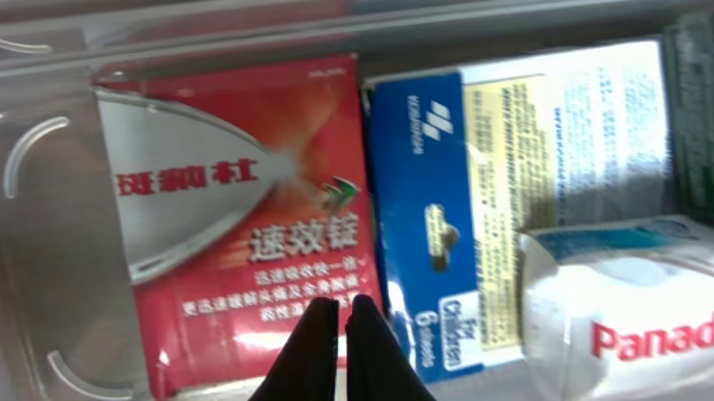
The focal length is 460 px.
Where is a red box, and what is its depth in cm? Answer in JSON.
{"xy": [238, 213], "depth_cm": 11.7}
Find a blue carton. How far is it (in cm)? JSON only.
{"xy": [428, 199], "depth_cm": 13.1}
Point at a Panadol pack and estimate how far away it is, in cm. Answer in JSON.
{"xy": [668, 325], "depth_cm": 12.5}
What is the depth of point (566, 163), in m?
0.139
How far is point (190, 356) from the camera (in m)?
0.121
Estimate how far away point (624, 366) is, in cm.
12.7
